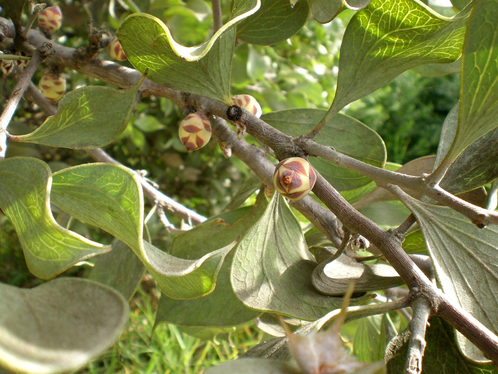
[request] As seen in the photo, which lies farther from the camera: the point at (392, 44) or the green leaf at (125, 223)?
[reply] The point at (392, 44).
[request] Give me the depth of the point at (40, 266).
[reply] About 5.3in from the camera.
[request] What's the range from the camera to the point at (353, 3)?
[reply] Roughly 5.9in.
[request] depth of the point at (37, 306)
[reply] 4.4in.
